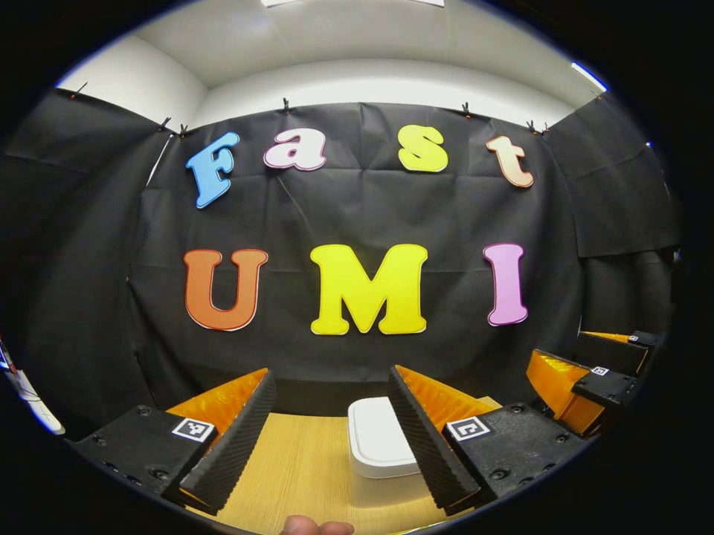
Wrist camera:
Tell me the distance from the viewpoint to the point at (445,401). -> 94 mm
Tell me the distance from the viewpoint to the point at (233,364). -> 593 mm
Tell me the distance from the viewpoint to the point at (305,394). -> 598 mm
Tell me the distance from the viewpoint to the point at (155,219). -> 607 mm
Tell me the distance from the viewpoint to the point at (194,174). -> 674 mm
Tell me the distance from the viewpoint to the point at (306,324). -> 643 mm
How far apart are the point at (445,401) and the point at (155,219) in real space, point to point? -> 952 mm
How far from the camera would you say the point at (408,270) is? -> 691 mm
